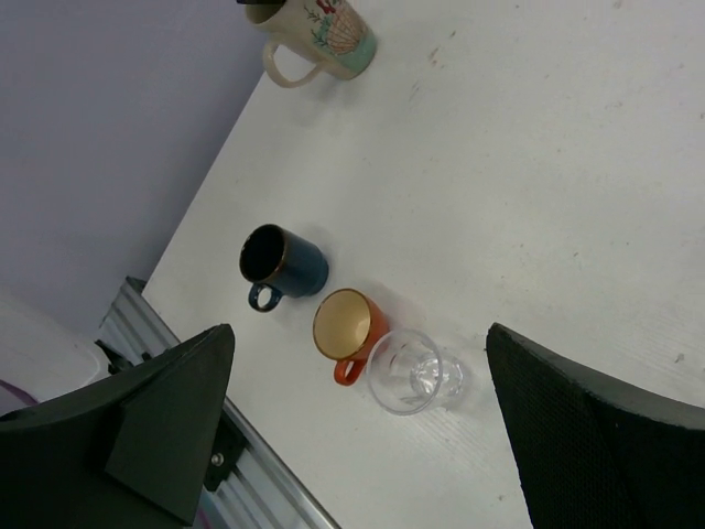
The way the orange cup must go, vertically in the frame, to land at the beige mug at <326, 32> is up.
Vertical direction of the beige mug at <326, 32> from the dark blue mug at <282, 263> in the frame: up
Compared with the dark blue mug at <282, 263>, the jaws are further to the right in the image.
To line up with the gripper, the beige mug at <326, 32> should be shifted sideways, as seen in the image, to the right.
